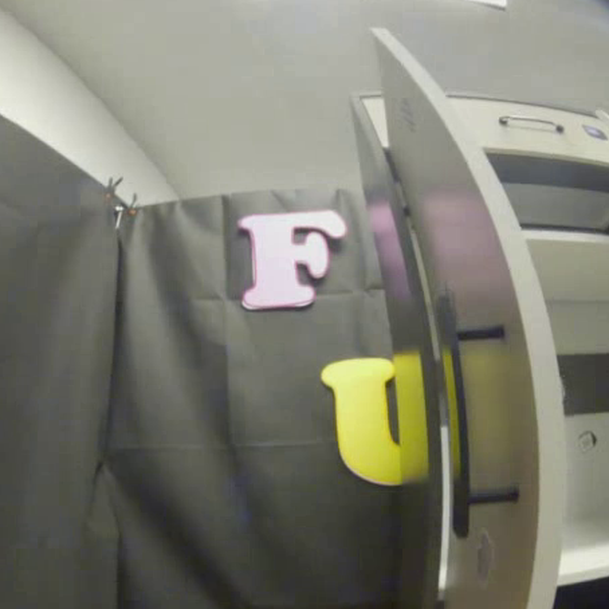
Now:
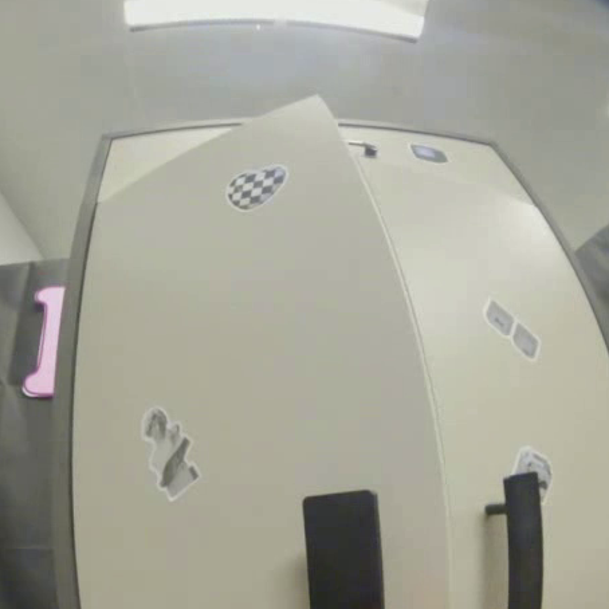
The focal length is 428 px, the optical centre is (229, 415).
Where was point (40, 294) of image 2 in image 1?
[244, 221]
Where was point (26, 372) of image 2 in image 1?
[243, 288]
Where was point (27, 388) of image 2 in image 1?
[247, 302]
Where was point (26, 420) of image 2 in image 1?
[249, 330]
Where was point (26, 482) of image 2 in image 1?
[260, 385]
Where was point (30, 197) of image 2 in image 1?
[165, 141]
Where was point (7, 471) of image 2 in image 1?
[240, 376]
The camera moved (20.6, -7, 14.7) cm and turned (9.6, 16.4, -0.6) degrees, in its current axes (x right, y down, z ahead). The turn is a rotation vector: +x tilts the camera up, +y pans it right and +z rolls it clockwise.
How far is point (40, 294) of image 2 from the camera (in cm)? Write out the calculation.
Match in image 1: (244, 221)
Lens distortion: too large to triangulate
Depth ≈ 96.7 cm
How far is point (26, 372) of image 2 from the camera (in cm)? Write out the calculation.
Match in image 1: (243, 288)
Lens distortion: too large to triangulate
Depth ≈ 88.5 cm
